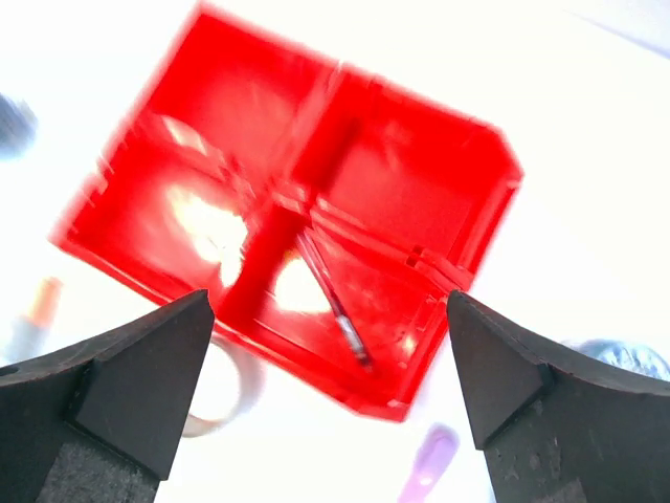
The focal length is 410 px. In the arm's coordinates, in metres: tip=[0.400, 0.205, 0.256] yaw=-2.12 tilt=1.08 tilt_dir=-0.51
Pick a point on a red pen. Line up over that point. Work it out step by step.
Red pen: at (340, 314)
Where the gripper would land: (357, 321)
Error right in the picture ≈ -0.016 m
Error up in the picture ≈ 0.005 m
Picture right, in the arm's axes = (cos(yaw), sin(yaw)) = (cos(-2.12), sin(-2.12)) = (-0.522, -0.853)
Picture up, in the arm's axes = (-sin(yaw), cos(yaw)) = (0.853, -0.522)
Move = error right * picture right + error up * picture up = -0.016 * (-0.522, -0.853) + 0.005 * (0.853, -0.522) = (0.013, 0.011) m
Target = tip + move = (0.400, 0.205) + (0.013, 0.011) = (0.413, 0.216) m
Distance to move = sqrt(0.013^2 + 0.011^2) = 0.017 m
Lined up before the move (within 0.02 m)? 0.017 < 0.02, so yes
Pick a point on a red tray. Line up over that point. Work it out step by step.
Red tray: at (419, 178)
Where the gripper would land: (357, 321)
Error right in the picture ≈ 0.060 m
Error up in the picture ≈ 0.139 m
Picture right, in the arm's axes = (cos(yaw), sin(yaw)) = (cos(-2.12), sin(-2.12)) = (-0.522, -0.853)
Picture up, in the arm's axes = (-sin(yaw), cos(yaw)) = (0.853, -0.522)
Move = error right * picture right + error up * picture up = 0.060 * (-0.522, -0.853) + 0.139 * (0.853, -0.522) = (0.087, -0.124) m
Target = tip + move = (0.400, 0.205) + (0.087, -0.124) = (0.487, 0.081) m
Distance to move = sqrt(0.087^2 + (-0.124)^2) = 0.151 m
Lined up before the move (within 0.02 m)? 0.151 >= 0.02, so no
